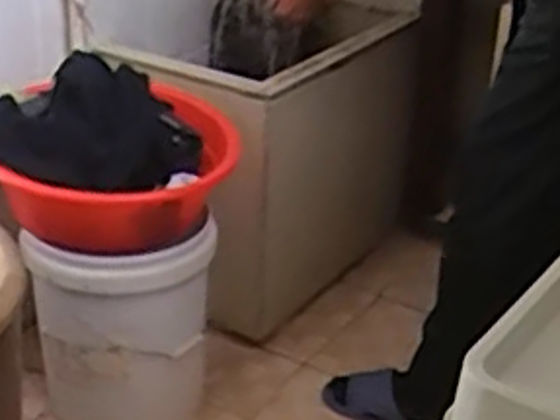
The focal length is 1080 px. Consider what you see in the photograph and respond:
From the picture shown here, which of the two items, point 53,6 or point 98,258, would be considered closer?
point 98,258

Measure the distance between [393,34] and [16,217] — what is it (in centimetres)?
95.0

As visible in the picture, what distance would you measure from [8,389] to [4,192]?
0.372 metres

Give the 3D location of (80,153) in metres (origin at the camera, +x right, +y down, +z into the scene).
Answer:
(-0.318, -0.090, 1.741)

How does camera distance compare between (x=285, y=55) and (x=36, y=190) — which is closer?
(x=36, y=190)

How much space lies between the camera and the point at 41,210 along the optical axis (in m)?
1.692

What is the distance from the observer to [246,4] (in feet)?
7.782

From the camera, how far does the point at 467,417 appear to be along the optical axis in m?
0.508

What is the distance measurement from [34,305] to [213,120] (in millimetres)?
435

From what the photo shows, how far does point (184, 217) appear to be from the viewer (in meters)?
1.678

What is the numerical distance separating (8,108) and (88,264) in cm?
27.9

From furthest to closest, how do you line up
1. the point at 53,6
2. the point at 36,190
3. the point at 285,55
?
the point at 285,55 → the point at 53,6 → the point at 36,190

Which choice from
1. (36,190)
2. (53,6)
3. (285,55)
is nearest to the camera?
(36,190)

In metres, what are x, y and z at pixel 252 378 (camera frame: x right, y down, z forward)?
(-0.044, 0.273, 1.758)

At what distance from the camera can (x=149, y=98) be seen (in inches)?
71.81

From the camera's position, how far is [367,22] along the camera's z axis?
235.4cm

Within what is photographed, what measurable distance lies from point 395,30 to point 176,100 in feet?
2.138

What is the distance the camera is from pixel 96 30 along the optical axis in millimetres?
2128

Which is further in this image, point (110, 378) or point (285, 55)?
point (285, 55)

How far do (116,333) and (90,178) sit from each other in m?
0.249

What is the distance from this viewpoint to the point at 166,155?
1761 millimetres

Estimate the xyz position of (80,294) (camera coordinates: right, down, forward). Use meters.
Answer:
(-0.315, 0.133, 1.720)

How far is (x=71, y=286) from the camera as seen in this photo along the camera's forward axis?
1719 millimetres
